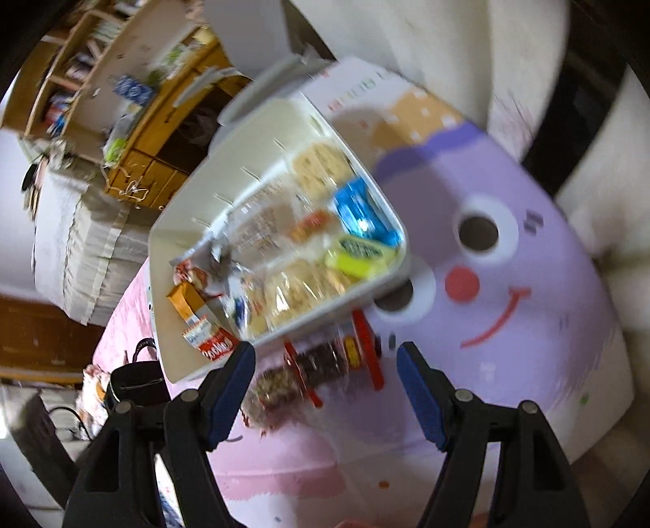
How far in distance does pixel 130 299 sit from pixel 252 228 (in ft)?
3.15

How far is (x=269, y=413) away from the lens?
0.829 ft

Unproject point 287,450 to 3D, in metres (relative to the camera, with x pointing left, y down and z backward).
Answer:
(0.049, 0.217, -0.260)

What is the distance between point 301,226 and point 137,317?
2.991ft

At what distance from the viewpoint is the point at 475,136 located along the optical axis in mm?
208

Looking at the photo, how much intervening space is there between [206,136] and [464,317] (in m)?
1.68

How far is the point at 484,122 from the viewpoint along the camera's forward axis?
19.2cm

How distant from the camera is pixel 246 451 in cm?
29.0

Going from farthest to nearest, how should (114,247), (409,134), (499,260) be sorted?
(114,247)
(409,134)
(499,260)

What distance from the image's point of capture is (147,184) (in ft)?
3.45

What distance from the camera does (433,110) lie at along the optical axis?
0.766 ft

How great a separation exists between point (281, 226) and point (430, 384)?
0.22 meters

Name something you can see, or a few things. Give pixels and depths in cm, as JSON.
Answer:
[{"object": "dark bar", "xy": [325, 366], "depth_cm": 23.4}]

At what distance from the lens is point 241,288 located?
0.27 m

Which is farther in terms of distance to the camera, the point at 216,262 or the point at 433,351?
the point at 216,262

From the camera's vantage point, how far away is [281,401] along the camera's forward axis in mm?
246

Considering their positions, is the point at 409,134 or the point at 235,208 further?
the point at 235,208

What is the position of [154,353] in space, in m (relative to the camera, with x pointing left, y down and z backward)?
(0.603, 0.262, -0.694)
